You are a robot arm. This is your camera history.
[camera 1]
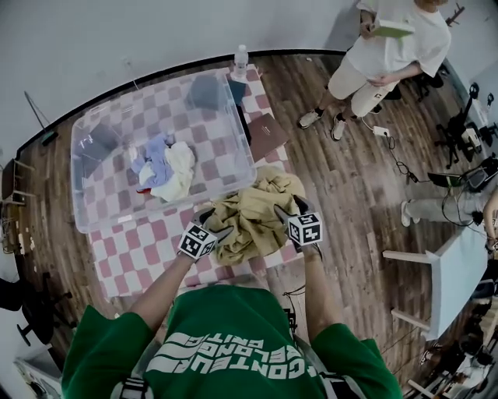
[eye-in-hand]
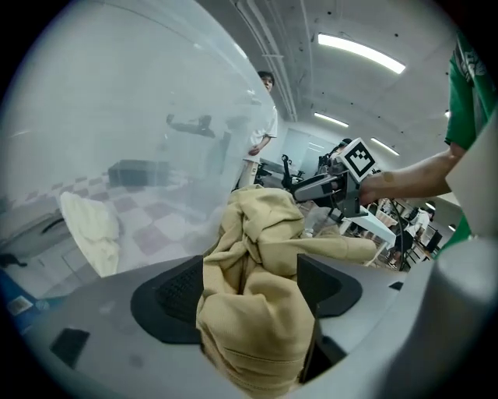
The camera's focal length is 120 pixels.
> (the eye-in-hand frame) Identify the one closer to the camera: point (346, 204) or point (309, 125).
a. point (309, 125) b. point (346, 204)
b
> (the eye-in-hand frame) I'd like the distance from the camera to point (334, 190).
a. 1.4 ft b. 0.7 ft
b
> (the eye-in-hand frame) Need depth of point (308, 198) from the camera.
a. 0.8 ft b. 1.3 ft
a
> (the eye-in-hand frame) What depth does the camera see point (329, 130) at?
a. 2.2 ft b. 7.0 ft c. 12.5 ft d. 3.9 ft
c
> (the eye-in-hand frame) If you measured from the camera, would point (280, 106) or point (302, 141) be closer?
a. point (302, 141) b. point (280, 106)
b
